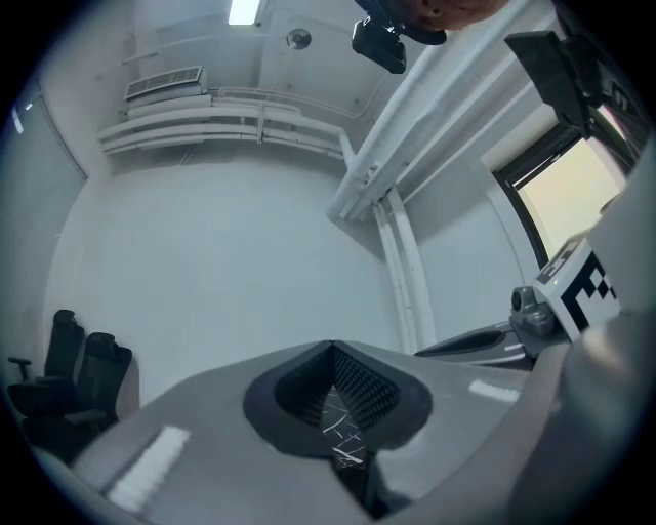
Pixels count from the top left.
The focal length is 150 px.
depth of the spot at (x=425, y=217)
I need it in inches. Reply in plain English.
The camera is separated from the spot at (x=425, y=217) by 40.6 inches.

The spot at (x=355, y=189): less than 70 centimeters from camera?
Nope

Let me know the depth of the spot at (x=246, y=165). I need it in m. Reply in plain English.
From where the picture was taken, the spot at (x=246, y=165) is about 1.310 meters away.

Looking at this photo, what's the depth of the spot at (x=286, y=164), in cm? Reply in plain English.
From where the picture was taken, the spot at (x=286, y=164) is about 149.5 centimeters away.

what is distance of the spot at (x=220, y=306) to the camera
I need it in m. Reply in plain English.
The distance from the camera to the spot at (x=220, y=306) is 0.851 meters.

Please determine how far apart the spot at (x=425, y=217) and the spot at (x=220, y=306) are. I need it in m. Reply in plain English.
The real-world distance between the spot at (x=425, y=217) and the spot at (x=220, y=306) is approximately 1.556 meters.

